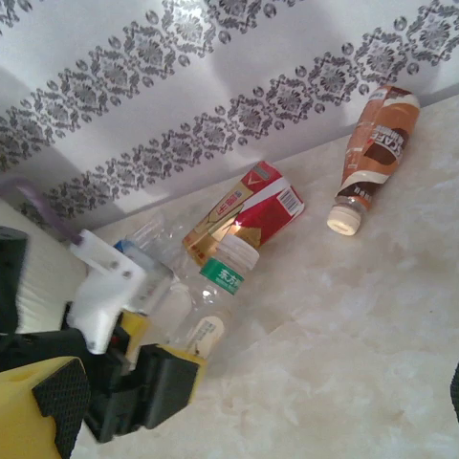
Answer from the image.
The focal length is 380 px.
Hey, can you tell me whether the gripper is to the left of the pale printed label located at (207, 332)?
nope
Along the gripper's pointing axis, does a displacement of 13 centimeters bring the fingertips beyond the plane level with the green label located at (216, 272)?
nope
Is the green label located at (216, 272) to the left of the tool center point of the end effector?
yep
